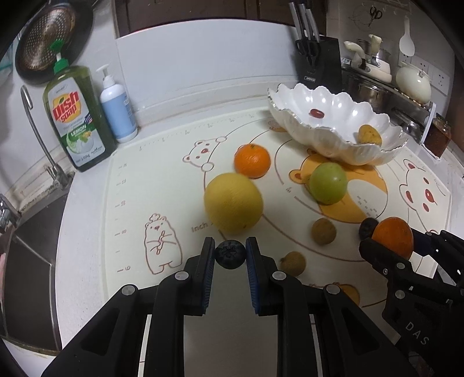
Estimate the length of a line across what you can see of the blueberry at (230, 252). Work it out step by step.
True size ≈ 2.1 cm
Endpoints: (230, 239), (230, 269)
Size in pixels = 269 - 239 = 30 px
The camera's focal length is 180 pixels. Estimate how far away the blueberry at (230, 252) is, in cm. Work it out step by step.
Depth = focal length × true size / size in pixels = 180 × 2.1 / 30 = 12.6 cm
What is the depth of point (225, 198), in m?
0.145
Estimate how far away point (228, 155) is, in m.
0.270
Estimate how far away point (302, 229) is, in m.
0.175
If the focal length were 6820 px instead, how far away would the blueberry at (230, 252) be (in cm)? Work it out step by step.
Depth = focal length × true size / size in pixels = 6820 × 2.1 / 30 = 477.4 cm
